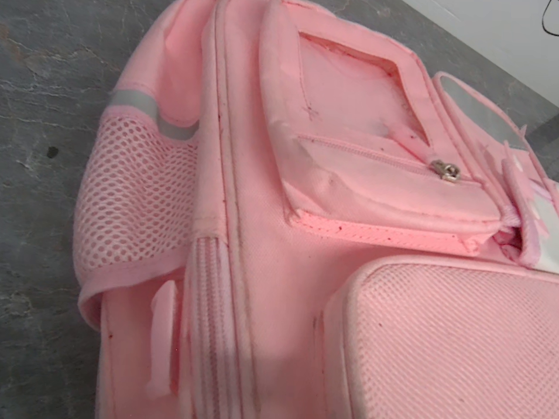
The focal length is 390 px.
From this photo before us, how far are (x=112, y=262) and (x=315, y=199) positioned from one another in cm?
7.8

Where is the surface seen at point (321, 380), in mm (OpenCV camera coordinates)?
(14, 52, 122)

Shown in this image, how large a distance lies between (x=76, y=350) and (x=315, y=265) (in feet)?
0.376

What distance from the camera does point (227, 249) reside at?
0.453ft

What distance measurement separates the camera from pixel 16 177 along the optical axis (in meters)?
0.198

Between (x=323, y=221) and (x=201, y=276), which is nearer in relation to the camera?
(x=201, y=276)

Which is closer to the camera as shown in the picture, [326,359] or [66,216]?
[326,359]

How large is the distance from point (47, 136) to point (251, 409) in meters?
0.176

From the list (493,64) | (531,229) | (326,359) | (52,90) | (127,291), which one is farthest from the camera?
(493,64)

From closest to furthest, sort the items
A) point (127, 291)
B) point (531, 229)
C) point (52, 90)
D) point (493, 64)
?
point (127, 291) < point (531, 229) < point (52, 90) < point (493, 64)

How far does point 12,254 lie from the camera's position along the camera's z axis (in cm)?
18.1

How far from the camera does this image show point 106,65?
253 millimetres

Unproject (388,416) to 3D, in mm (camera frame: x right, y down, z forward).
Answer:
(32, 57, 110)

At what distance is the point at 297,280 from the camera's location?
140 millimetres

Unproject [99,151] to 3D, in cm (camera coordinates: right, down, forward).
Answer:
(-7.4, -2.2, 16.9)

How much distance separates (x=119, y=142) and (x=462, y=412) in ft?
0.526

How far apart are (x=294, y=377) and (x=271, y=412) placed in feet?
0.041

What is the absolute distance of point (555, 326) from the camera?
160mm

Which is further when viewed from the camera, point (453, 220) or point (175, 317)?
point (453, 220)

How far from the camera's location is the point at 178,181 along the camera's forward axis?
0.165 metres

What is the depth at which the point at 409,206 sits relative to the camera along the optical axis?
0.161 m

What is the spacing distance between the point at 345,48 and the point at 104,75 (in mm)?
145

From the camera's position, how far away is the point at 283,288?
136mm
